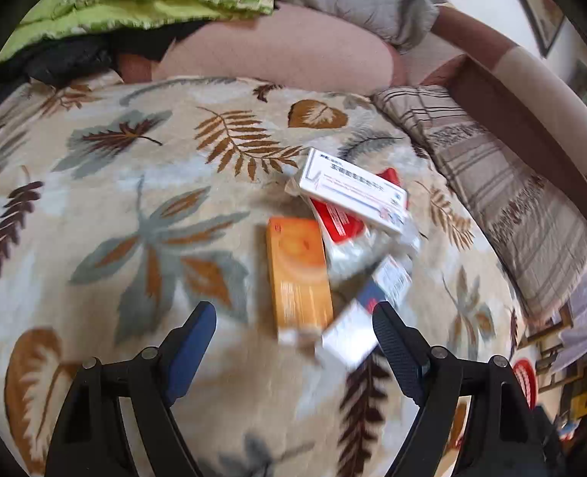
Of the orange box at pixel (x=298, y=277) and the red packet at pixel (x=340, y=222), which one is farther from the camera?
Given the red packet at pixel (x=340, y=222) and the orange box at pixel (x=298, y=277), the farther one from the lens is the red packet.

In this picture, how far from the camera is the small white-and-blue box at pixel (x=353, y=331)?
The distance from the camera to the small white-and-blue box at pixel (x=353, y=331) is 0.156 m.

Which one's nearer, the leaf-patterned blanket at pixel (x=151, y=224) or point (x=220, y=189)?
Weighing the leaf-patterned blanket at pixel (x=151, y=224) against point (x=220, y=189) for camera distance, the nearer is the leaf-patterned blanket at pixel (x=151, y=224).

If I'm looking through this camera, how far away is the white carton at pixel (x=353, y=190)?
The white carton at pixel (x=353, y=190) is at a depth of 0.208 m.

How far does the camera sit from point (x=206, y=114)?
The camera sees point (x=206, y=114) at a depth of 0.284 m.

